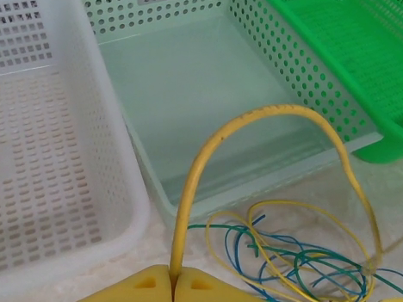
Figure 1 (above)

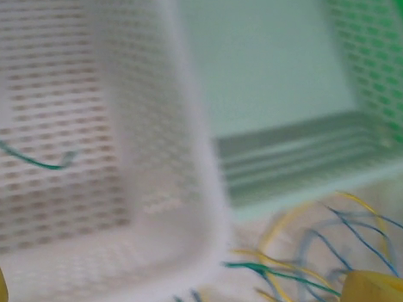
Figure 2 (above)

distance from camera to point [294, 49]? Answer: Roughly 40.3cm.
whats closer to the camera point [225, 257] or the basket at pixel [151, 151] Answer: It's point [225, 257].
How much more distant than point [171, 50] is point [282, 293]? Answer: by 9.6cm
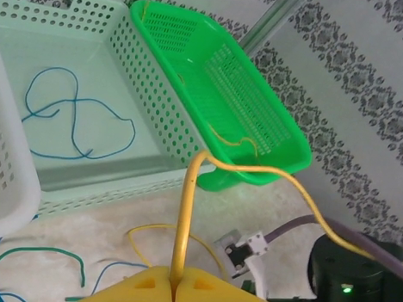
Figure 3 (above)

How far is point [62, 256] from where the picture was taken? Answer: About 34.5cm.
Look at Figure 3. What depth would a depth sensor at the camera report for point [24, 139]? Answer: About 27.6cm.
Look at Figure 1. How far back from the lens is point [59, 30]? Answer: Roughly 42.2cm.
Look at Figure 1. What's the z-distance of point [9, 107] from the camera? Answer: 41.4cm, roughly.
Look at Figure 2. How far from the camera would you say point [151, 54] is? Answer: It's 24.6cm away.
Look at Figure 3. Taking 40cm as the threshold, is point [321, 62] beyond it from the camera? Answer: yes
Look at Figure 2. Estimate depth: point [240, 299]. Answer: 30.9cm.
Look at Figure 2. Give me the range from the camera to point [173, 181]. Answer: About 24.1cm from the camera.
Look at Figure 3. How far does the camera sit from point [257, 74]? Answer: Maybe 69.5cm.
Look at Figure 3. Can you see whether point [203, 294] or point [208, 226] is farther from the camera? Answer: Point [208, 226], I'd say.
